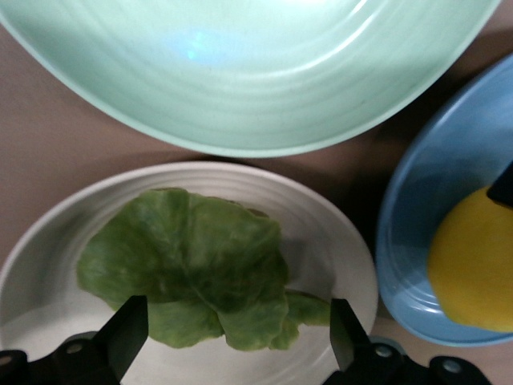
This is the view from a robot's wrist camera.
1. What offset, measured in the gripper's frame, separates the fingertips from the lemon? (Unit: centimetres) Reply in plain English.
Move the gripper 11.5 centimeters to the right, 3.6 centimeters up and 1.0 centimeters back.
2. the move, not forward, that aims the claw at the blue plate at <460, 152>? (Unit: centimetres) Reply in plain English.
Shift 12.2 centimeters to the right and 8.5 centimeters up.
3. If I wanted my jaws lined up with the lettuce, how far would I slide sideways? (Unit: centimetres) Reply in plain English.
Looks like 1.6 centimeters to the left.
4. Given the gripper's current pointing direction, how far ahead of the fingertips is the blue plate at <460, 152>? (Unit: centimetres) Reply in plain English.
I'd say 1.4 centimeters.
5. The lettuce is how far from the camera? (Unit: centimetres) Reply in plain English.
It's about 15.3 centimeters away.
